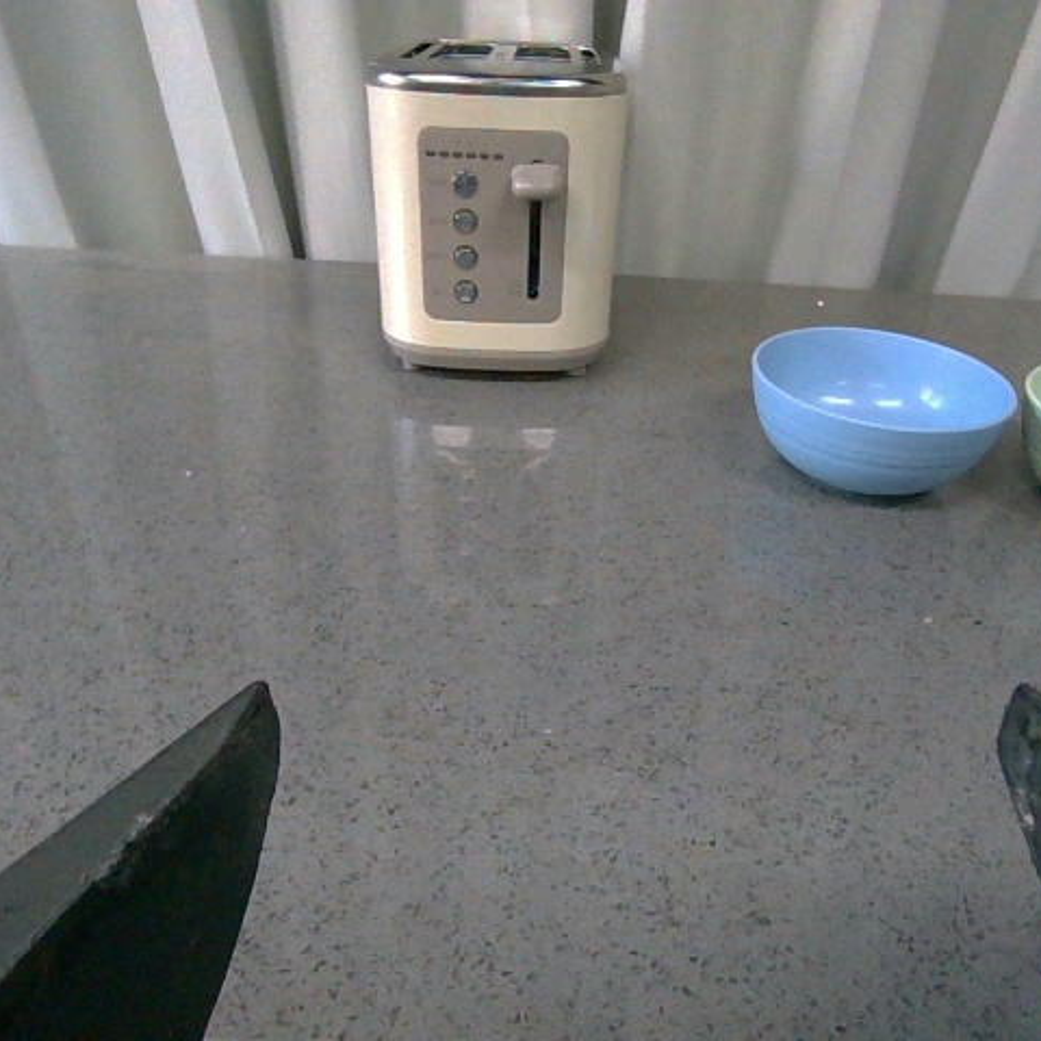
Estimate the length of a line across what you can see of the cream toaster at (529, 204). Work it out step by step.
Real size: about 14.2 cm
Endpoints: (376, 204), (617, 204)
Size in pixels = 617 - 376 = 241 px
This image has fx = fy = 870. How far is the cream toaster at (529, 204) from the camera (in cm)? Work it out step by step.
Distance from the camera = focal length * real size / size in pixels = 870 * 14.2 / 241 = 51.3 cm
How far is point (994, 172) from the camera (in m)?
0.713
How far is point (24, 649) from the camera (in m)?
0.333
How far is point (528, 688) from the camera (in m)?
0.326
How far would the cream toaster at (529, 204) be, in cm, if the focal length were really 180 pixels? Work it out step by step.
Distance from the camera = focal length * real size / size in pixels = 180 * 14.2 / 241 = 10.6 cm
